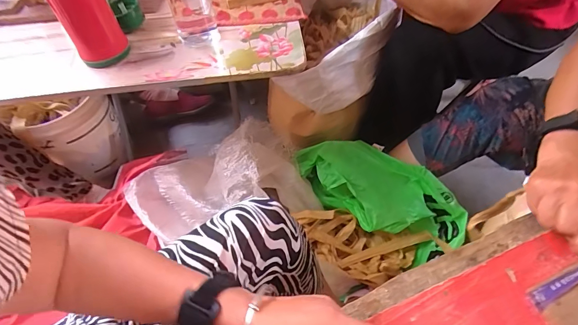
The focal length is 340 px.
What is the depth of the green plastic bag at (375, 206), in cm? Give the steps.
Opposite edges: (313, 145), (461, 246)
Actual span: about 42.0 cm
Span in pixels = sqrt((461 - 313)^2 + (246 - 145)^2) = 179 px
Depth = focal length * actual span / span in pixels = 340 * 42.0 / 179 = 79.8 cm
